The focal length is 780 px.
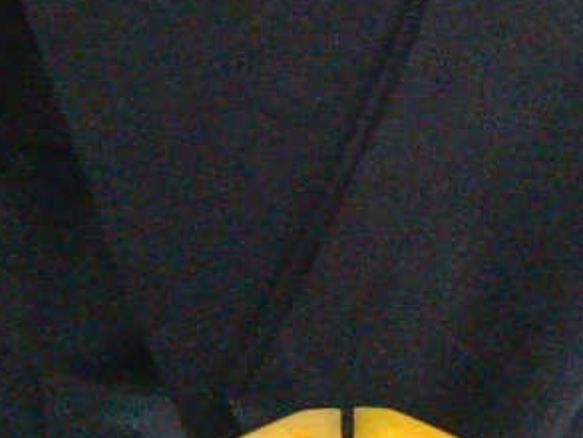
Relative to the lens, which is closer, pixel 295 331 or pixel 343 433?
pixel 343 433

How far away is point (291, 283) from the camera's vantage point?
158mm

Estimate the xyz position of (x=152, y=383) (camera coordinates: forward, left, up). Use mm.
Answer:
(169, 29, -34)

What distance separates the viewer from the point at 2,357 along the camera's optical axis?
0.163 meters

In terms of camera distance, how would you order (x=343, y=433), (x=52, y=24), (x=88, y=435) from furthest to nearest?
(x=88, y=435), (x=52, y=24), (x=343, y=433)

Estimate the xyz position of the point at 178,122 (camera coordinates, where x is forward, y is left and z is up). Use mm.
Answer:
(154, 22, 19)

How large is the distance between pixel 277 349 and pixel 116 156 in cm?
4.9

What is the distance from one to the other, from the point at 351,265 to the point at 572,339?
0.162 feet

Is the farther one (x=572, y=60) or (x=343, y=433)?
(x=572, y=60)

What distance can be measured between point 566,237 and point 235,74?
7.8cm

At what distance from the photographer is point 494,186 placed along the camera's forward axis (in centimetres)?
16.8

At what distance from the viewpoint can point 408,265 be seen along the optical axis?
0.163 metres

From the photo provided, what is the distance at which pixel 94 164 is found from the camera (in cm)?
15.2

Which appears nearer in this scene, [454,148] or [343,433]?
[343,433]

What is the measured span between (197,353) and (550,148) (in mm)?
87

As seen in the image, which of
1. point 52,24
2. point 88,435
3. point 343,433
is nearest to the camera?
point 343,433

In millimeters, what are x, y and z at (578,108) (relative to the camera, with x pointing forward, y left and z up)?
(169, -64, 25)

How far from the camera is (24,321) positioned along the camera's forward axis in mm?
160

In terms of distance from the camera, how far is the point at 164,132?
6.05 inches

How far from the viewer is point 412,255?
0.163 meters

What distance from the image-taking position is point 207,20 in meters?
0.155

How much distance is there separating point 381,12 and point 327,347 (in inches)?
2.76
